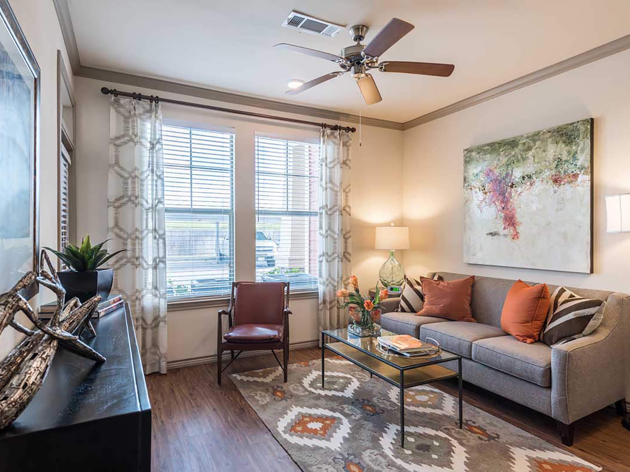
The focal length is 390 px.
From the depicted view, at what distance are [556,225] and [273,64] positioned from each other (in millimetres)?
2815

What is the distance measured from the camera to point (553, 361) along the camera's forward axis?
97.8 inches

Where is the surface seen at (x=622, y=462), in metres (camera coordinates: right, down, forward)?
(1.79, 1.32, 2.25)

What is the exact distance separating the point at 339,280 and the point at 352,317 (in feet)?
4.51

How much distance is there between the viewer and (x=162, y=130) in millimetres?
3778

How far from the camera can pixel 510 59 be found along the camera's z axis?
3.23 meters

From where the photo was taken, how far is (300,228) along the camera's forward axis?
4.58 meters

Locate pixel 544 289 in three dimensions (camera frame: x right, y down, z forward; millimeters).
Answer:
(1826, 429, 3081)

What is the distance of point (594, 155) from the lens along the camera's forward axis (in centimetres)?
311

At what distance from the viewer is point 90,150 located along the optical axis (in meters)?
3.52

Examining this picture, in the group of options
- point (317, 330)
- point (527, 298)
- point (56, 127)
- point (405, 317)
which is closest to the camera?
point (56, 127)

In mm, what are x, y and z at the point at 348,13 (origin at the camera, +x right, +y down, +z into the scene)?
(223, -1477, 2585)

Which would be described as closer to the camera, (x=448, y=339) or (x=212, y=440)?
(x=212, y=440)

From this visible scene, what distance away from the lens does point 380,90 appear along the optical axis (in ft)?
12.9

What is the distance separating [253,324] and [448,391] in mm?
1855

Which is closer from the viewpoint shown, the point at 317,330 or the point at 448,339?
the point at 448,339

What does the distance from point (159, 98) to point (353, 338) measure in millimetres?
2810

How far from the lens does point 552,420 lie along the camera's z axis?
2.76m

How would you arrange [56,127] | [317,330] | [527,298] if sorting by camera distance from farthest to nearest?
[317,330] → [527,298] → [56,127]

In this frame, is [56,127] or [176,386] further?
[176,386]

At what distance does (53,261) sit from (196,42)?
189cm

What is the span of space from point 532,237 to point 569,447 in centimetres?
178

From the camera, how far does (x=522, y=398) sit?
8.82 ft
